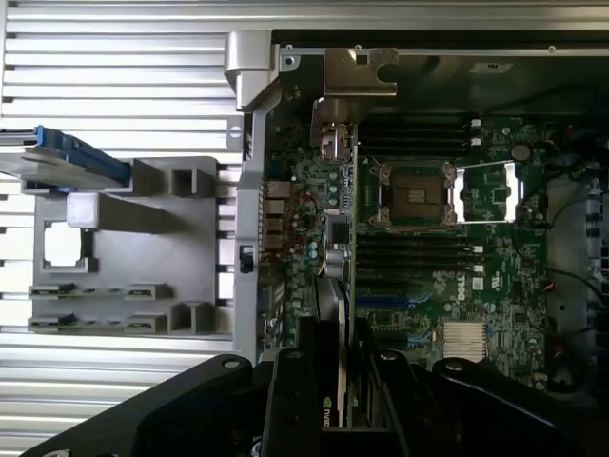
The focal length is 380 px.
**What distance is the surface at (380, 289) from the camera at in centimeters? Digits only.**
40.7

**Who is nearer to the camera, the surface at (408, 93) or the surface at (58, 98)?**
surface at (408, 93)

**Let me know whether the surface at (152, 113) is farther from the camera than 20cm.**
Yes

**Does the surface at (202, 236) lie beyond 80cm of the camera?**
No

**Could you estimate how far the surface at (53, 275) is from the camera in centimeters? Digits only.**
43.8

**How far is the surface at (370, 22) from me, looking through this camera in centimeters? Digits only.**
43.3

